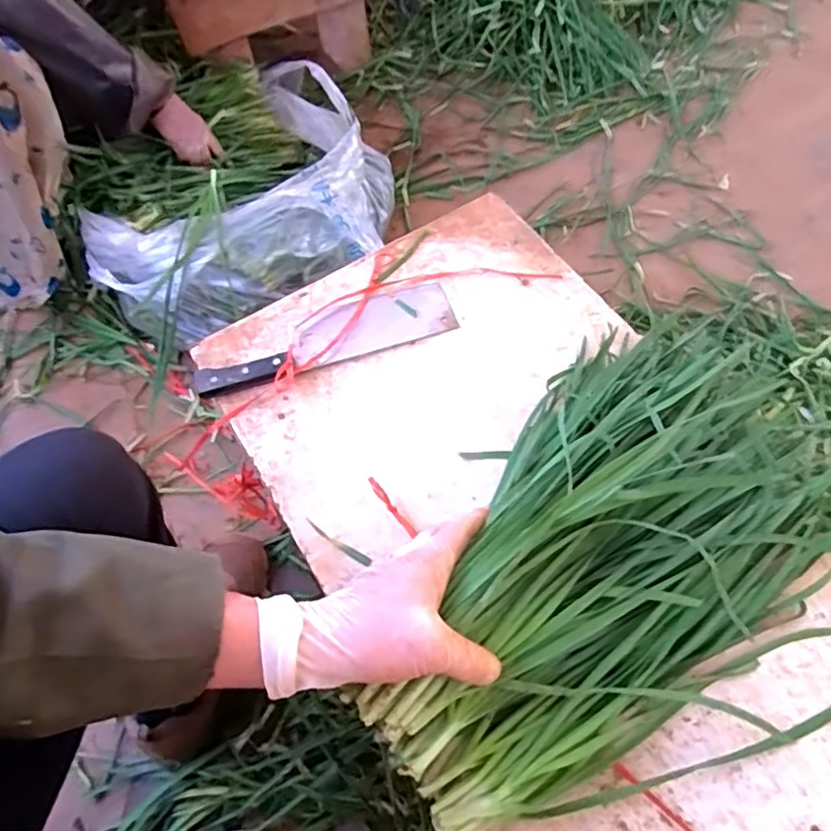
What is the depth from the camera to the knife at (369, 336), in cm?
65.4
